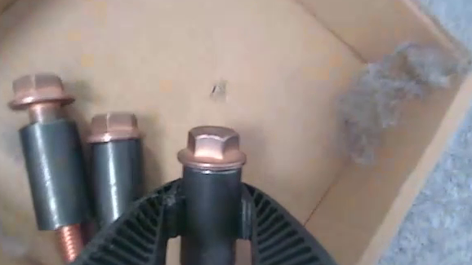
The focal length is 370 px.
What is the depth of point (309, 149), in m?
0.154
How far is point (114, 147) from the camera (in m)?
0.116
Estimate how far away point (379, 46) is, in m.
0.154
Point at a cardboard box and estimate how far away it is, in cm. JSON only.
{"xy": [147, 22], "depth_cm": 14.4}
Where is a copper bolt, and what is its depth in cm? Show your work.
Location: (114, 125)
Edge pixels: (91, 129), (136, 123)
Size in pixels = √((136 − 91)² + (129 − 123)²) = 45 px
True size ≈ 1.4 cm
Distance = focal length × true size / size in pixels = 370 × 1.4 / 45 = 11.5 cm
